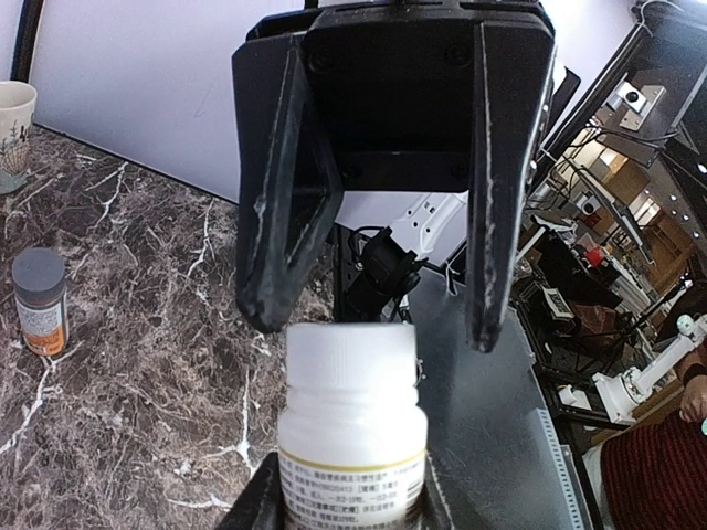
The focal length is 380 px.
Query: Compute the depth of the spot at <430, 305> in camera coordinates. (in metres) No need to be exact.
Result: 0.73 metres
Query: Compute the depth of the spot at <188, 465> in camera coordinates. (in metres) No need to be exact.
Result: 0.31 metres
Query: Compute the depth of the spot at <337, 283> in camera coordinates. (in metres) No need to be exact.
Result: 0.63 metres
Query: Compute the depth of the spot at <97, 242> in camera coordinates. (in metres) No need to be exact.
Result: 0.43 metres
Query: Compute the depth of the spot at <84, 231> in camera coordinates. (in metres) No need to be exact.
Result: 0.43 metres
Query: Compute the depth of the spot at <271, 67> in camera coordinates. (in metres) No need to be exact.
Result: 0.09 metres
